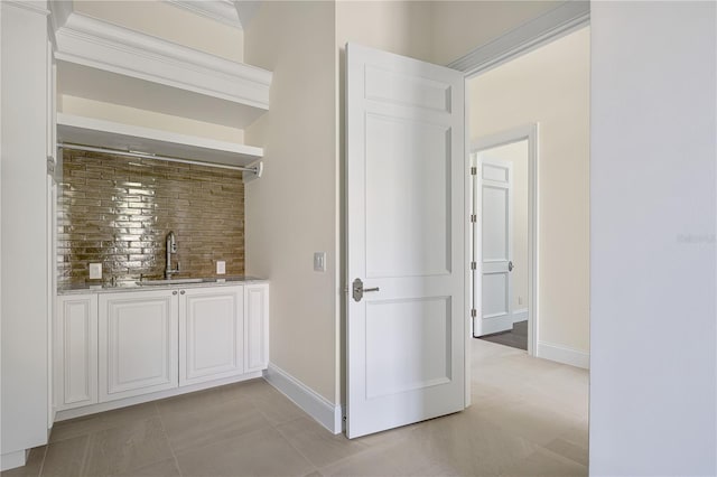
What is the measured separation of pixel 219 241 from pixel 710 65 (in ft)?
11.1

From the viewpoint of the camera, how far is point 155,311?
2518 mm

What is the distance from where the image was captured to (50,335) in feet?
6.22

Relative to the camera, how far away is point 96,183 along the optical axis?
2.84 metres

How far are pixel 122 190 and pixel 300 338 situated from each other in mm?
1931

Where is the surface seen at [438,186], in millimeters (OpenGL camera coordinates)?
(502, 327, -2264)

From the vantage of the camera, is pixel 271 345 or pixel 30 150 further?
pixel 271 345

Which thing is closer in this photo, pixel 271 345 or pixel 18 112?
pixel 18 112

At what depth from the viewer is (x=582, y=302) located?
3.26m

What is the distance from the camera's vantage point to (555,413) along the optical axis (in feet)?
7.68

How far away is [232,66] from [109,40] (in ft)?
2.58

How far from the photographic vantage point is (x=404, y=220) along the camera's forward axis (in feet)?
7.07

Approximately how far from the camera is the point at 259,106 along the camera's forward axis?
2.96 meters

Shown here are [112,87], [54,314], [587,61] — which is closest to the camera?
[54,314]

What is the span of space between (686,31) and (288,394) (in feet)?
8.90

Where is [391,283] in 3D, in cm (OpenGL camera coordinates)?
(19, -26, -210)

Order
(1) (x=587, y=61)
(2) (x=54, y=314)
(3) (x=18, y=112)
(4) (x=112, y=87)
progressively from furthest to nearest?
(1) (x=587, y=61), (4) (x=112, y=87), (2) (x=54, y=314), (3) (x=18, y=112)

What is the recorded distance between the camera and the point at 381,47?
2.31m

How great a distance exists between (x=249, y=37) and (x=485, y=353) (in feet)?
12.7

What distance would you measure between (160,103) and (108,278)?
146cm

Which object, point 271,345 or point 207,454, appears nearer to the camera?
point 207,454

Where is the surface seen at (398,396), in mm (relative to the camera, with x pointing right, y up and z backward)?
(234, -931, -2121)

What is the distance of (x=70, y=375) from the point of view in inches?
87.7
